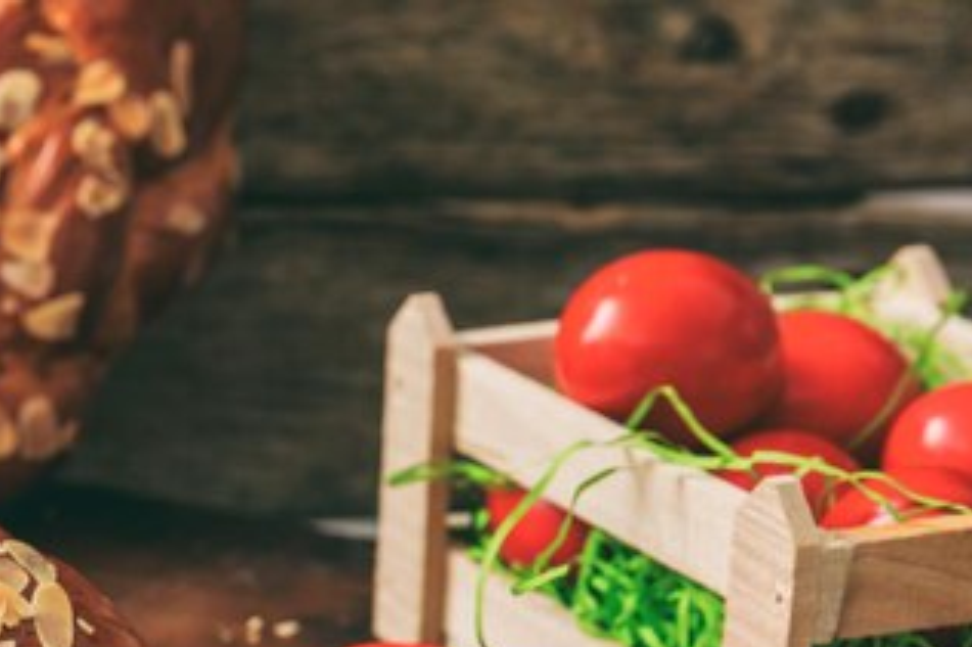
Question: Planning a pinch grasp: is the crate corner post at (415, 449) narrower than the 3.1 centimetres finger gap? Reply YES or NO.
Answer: YES

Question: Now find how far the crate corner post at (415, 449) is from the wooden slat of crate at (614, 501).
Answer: 7.2 centimetres

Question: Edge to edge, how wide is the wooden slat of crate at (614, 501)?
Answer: 1.9 centimetres

